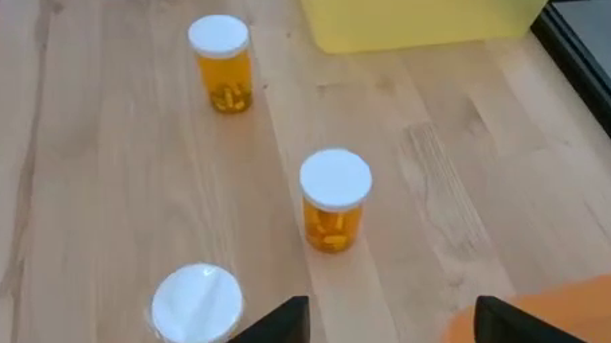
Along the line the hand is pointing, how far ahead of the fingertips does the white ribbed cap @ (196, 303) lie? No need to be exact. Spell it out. ten centimetres
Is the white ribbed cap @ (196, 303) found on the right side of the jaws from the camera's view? no
